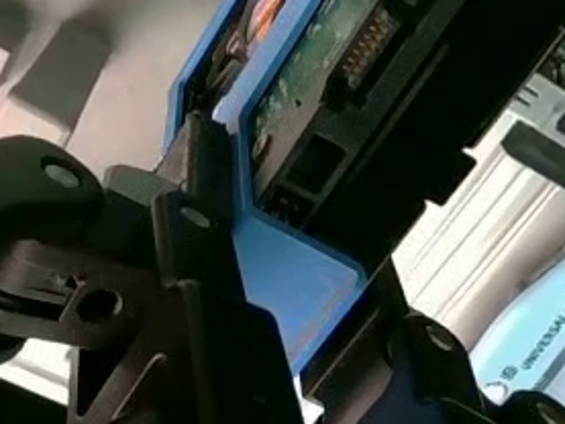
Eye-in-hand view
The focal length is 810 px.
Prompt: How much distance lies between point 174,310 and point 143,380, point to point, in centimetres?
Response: about 0.9 cm

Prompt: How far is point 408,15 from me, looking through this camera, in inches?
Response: about 5.0 in

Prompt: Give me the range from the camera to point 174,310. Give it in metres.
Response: about 0.094 m

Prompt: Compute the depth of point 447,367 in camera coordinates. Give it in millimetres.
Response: about 125 mm

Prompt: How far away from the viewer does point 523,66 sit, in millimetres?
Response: about 127 mm

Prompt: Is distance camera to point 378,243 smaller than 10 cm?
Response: no

